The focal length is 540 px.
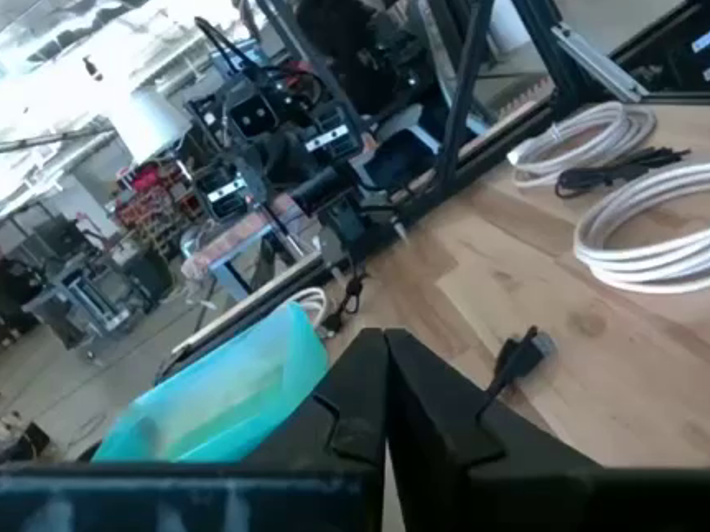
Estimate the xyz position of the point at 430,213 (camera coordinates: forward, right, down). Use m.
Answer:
(0.780, 0.110, -0.076)

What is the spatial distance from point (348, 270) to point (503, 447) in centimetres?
71.1

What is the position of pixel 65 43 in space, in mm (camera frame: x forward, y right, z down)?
(4493, -2488, -1907)

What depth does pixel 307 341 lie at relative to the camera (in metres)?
0.528

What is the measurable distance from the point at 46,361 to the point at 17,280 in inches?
31.48

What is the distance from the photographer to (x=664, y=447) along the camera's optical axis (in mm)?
271

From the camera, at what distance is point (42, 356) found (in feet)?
16.223

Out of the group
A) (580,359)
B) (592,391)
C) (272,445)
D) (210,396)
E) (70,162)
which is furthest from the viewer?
(70,162)

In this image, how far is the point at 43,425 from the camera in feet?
14.171

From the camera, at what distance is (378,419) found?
69 millimetres

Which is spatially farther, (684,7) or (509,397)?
(684,7)

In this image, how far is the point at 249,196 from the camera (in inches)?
24.42

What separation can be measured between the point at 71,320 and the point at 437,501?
5713 mm

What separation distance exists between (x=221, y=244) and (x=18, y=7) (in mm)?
3815

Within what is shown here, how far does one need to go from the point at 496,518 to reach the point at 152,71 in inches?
208.04

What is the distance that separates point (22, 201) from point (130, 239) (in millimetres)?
981

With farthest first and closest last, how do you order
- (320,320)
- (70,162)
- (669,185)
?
1. (70,162)
2. (320,320)
3. (669,185)

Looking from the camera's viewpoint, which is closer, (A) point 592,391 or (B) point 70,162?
(A) point 592,391

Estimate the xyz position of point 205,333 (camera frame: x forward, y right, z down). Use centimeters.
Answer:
(88.5, -25.1, 11.3)

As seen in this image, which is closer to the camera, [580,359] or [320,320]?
[580,359]

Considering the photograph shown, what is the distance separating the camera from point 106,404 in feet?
13.283

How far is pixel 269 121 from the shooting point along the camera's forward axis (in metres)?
0.600

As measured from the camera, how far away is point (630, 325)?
1.165 feet
